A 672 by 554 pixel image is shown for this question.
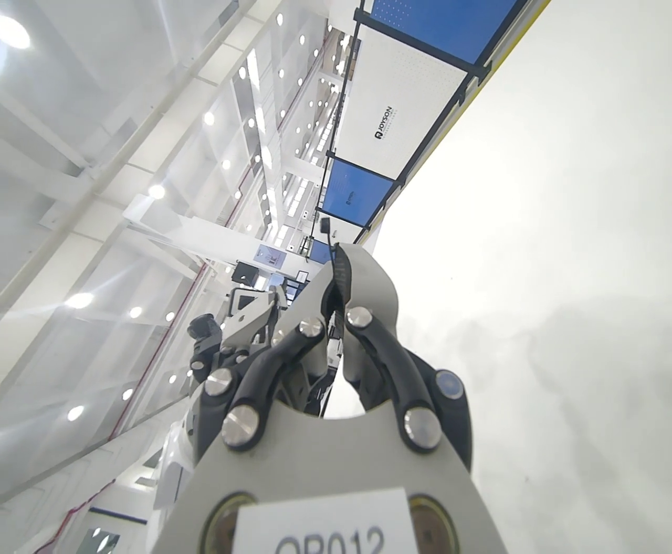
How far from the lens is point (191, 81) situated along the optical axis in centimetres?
421.2

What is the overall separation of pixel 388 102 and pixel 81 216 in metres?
4.470

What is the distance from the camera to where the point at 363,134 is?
2624 millimetres

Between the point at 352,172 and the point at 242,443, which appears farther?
the point at 352,172

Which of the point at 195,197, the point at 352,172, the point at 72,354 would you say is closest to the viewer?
the point at 352,172

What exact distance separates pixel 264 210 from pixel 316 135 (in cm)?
242.2

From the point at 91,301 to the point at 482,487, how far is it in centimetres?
550.9

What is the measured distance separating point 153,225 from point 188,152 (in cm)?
165.2

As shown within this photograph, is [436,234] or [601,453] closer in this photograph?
[601,453]

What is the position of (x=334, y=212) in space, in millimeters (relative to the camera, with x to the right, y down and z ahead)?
(-104, -893, 4153)

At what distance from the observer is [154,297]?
495.7 centimetres

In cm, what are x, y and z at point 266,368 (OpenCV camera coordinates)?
(-2.4, 3.4, 7.5)

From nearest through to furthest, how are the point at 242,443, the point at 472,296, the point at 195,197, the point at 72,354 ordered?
the point at 242,443 → the point at 472,296 → the point at 72,354 → the point at 195,197

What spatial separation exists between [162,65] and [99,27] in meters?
0.944

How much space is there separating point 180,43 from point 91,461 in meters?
7.726

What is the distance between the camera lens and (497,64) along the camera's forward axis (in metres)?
1.635

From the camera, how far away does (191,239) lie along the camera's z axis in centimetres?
437.4

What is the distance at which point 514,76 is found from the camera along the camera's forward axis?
0.275 metres

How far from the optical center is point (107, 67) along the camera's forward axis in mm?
3313

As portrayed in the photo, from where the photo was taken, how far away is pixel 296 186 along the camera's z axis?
6360 millimetres

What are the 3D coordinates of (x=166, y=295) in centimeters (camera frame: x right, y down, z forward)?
(-394.8, 71.4, 525.1)

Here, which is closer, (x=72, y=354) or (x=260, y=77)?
(x=72, y=354)

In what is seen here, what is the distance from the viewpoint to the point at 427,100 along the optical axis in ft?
7.006
